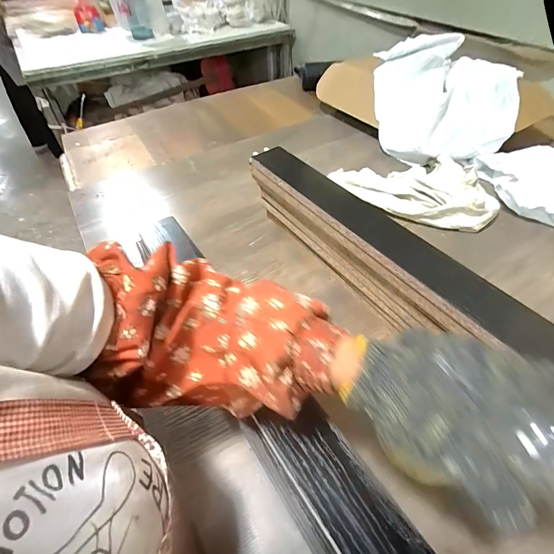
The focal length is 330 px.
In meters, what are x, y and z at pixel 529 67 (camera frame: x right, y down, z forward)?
(0.663, -0.550, 0.869)

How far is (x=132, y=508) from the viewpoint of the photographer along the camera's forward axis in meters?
0.177

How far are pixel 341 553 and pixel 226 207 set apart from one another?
0.539 m

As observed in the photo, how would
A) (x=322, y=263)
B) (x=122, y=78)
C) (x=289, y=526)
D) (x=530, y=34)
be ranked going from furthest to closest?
(x=122, y=78)
(x=530, y=34)
(x=322, y=263)
(x=289, y=526)

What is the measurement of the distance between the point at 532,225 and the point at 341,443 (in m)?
0.535

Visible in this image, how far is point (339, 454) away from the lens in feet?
0.911

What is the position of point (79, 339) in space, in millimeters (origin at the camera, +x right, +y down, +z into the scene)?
(-119, 37, 199)

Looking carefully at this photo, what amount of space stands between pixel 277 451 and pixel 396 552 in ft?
0.352

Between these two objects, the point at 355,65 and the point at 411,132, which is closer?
the point at 411,132

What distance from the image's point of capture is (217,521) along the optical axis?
0.314 m

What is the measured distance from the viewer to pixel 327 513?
0.252 m

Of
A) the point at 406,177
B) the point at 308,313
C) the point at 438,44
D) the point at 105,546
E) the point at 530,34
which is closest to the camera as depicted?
the point at 105,546

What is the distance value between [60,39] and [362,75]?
6.605 feet

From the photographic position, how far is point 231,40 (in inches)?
54.48

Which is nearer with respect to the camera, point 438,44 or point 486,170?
point 486,170

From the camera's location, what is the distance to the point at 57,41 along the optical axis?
1.931m

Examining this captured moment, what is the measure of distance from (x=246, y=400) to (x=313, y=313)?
0.086 m

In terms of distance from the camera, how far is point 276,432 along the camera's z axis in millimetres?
287

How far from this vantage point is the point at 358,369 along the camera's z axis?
7.92 inches

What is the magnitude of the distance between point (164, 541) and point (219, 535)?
0.147 m

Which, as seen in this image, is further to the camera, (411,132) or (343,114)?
(343,114)

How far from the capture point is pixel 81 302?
0.201m

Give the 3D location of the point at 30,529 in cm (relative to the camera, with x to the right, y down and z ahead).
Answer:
(-10.2, 10.5, 13.8)
